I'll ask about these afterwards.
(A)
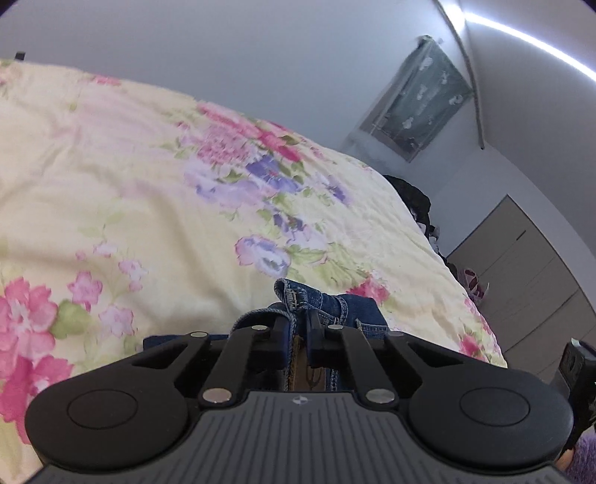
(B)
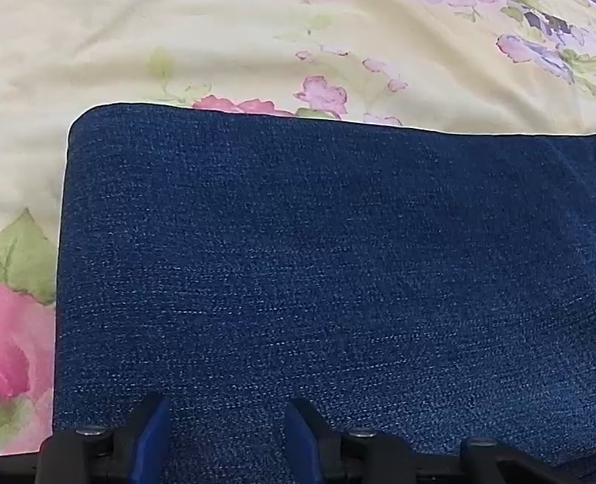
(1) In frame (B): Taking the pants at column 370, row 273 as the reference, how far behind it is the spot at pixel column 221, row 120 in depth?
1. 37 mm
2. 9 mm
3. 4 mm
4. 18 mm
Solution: 1
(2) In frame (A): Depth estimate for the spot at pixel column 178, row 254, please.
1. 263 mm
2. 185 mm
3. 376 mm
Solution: 1
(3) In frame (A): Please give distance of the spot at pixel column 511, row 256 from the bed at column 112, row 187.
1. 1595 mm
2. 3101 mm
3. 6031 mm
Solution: 2
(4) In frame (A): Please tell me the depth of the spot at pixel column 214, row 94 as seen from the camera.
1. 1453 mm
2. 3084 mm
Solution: 1
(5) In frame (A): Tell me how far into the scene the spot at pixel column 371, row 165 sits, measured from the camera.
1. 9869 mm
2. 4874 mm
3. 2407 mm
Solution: 3
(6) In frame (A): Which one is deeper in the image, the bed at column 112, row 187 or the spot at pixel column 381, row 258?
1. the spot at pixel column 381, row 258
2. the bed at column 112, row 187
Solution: 1
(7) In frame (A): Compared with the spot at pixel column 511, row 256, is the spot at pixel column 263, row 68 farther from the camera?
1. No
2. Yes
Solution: 1
